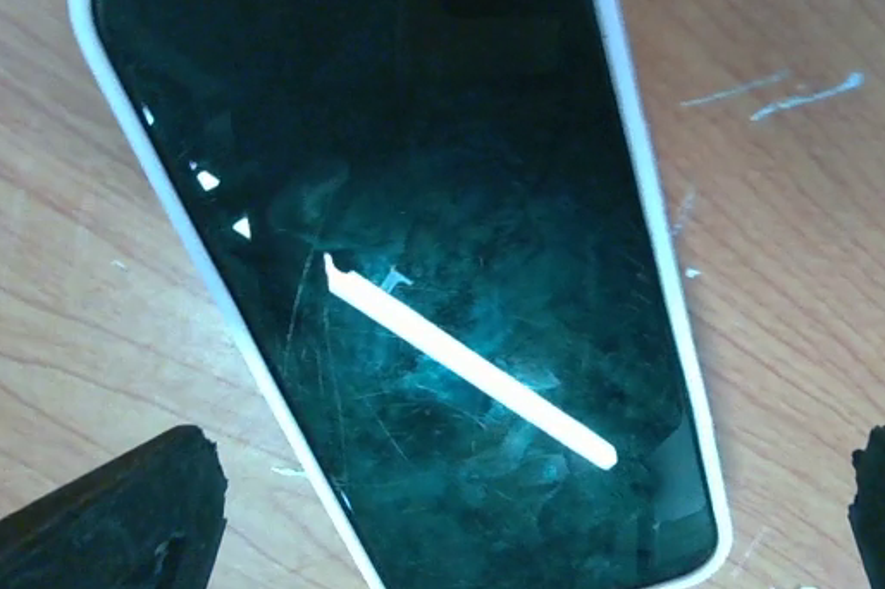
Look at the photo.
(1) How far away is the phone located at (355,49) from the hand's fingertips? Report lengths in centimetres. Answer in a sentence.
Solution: It measures 6.5 centimeters.
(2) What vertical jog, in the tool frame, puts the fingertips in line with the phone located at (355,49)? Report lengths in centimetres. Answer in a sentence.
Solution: You'd move 5.3 centimeters up.
